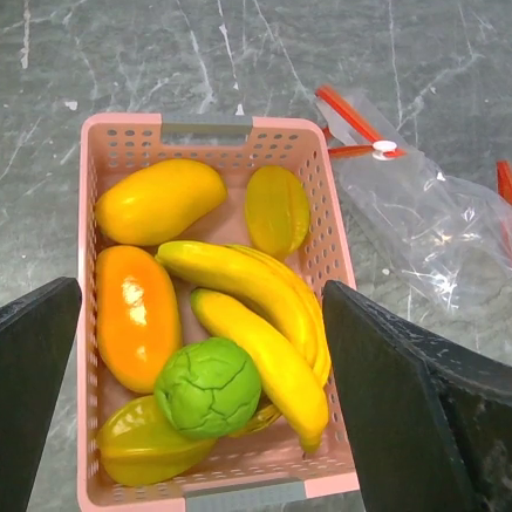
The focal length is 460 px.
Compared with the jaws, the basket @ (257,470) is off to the right.
